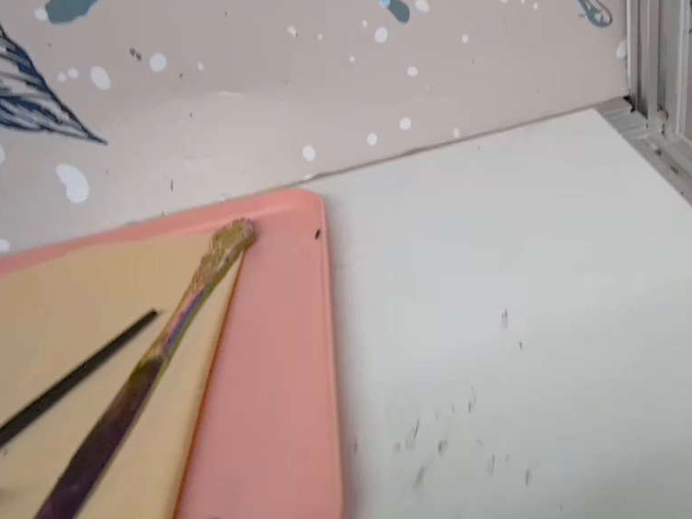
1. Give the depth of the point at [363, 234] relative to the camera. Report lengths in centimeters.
40.7 centimeters
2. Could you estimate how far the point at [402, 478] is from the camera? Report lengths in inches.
10.4 inches
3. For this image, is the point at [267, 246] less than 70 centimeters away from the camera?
yep
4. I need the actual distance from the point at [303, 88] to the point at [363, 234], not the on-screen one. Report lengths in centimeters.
15.9 centimeters
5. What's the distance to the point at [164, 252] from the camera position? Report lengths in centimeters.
43.0 centimeters
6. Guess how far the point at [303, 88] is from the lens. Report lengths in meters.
0.510 meters
